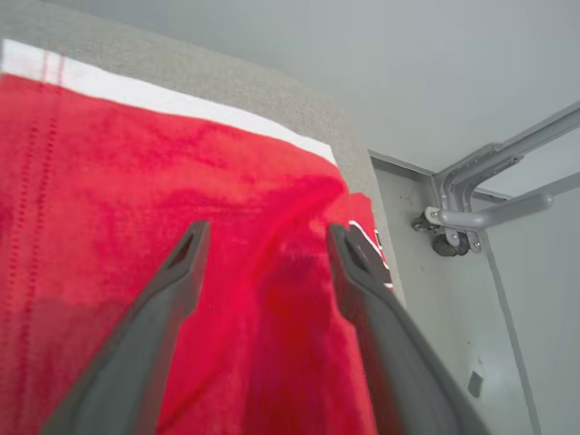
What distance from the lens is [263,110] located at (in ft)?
0.755

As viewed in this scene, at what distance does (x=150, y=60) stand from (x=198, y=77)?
34 mm

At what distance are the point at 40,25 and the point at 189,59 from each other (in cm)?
9.4

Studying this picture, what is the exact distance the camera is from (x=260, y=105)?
231 mm

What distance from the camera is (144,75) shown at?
0.611 ft

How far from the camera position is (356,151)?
0.936ft

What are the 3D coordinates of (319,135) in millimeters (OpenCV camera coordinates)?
(26, -73, 259)

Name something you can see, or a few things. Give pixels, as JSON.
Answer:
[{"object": "garment", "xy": [96, 212]}]

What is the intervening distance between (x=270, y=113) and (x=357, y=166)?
0.093 m

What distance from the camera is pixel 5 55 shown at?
0.145 m

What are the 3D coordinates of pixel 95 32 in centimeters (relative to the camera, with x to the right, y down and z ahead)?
(-13.0, -12.4, 18.3)

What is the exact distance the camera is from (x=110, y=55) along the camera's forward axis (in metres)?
0.180

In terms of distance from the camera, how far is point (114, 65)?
17.8 centimetres

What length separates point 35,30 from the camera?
16.2 cm
